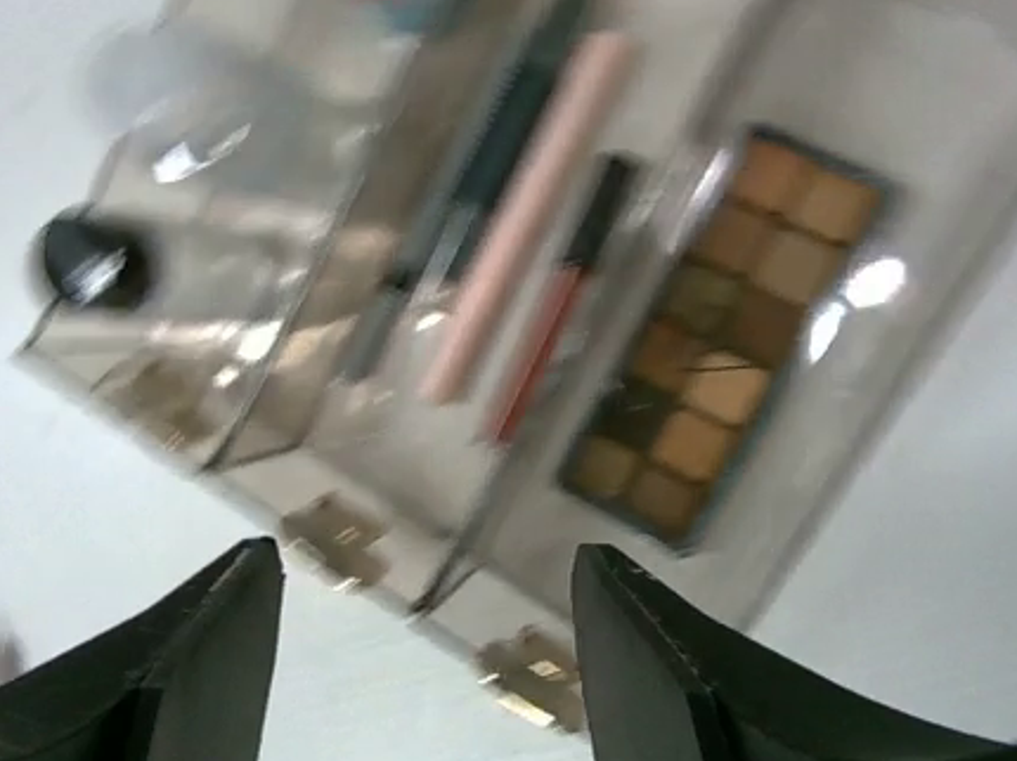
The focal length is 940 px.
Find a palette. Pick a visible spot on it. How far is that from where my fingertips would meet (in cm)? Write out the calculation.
Where the fingertips would meet: at (422, 561), depth ~ 14.9 cm
Palette: at (653, 459), depth ~ 29.9 cm
Forward = object depth - fingertip depth = 29.9 - 14.9 = 15.0 cm
Right of the fingertips ~ 7.4 cm
Down from the fingertips ~ -1.2 cm
Straight-line distance = sqrt(forward**2 + right**2 + down**2) = sqrt(15.0**2 + 7.4**2 + (-1.2)**2) = 16.8 cm
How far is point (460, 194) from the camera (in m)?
0.305
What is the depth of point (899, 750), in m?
0.065
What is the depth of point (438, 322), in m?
0.321
